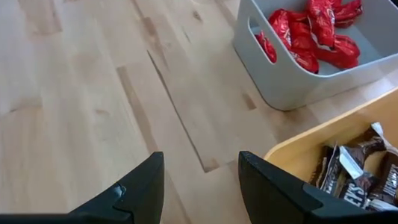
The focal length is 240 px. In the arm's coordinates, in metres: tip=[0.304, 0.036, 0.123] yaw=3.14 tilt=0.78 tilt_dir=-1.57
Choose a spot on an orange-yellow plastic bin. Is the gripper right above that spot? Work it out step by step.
Orange-yellow plastic bin: at (302, 158)
Where the gripper would land: (195, 200)
Offset right in the picture: about 0.110 m
Offset up in the picture: about 0.041 m
Picture right, in the arm's axes = (cos(yaw), sin(yaw)) = (cos(3.14), sin(3.14)) = (-1.000, 0.002)
Picture up, in the arm's axes = (-sin(yaw), cos(yaw)) = (-0.002, -1.000)
Move = offset right * picture right + offset up * picture up = 0.110 * (-1.000, 0.002) + 0.041 * (-0.002, -1.000) = (-0.110, -0.041) m
Goal = tip + move = (0.304, 0.036) + (-0.110, -0.041) = (0.194, -0.005) m
Length of the move = sqrt((-0.110)^2 + (-0.041)^2) = 0.117 m
Lined up (within 0.02 m)? 0.117 >= 0.02, so no
